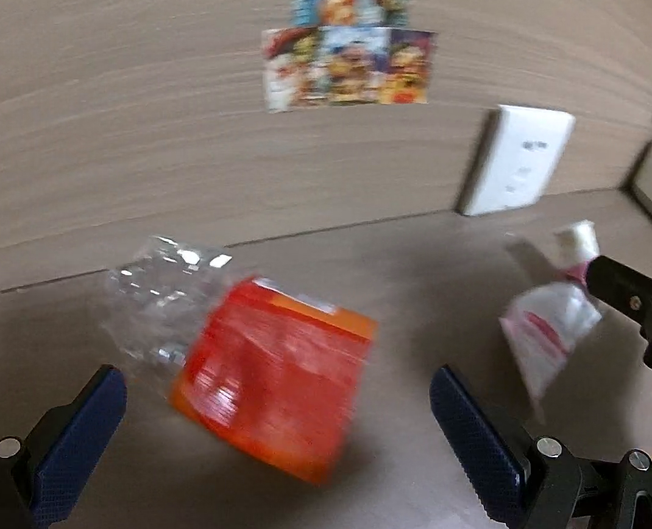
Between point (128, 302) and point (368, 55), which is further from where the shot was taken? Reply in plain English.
Of point (368, 55) and point (128, 302), the camera is farther from point (368, 55).
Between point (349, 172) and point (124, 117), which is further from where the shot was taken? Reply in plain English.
Of point (124, 117) and point (349, 172), the camera is farther from point (349, 172).
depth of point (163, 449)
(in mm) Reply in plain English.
The distance between the lens and point (163, 449) is 128 millimeters.
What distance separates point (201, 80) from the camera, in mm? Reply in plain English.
Point (201, 80) appears at a camera distance of 136 millimeters.
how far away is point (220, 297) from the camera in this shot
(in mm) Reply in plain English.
The distance between the lens and point (220, 297) is 136 millimeters.
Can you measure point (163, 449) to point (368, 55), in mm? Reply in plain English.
The distance from point (163, 449) to point (368, 55) is 194 millimeters.
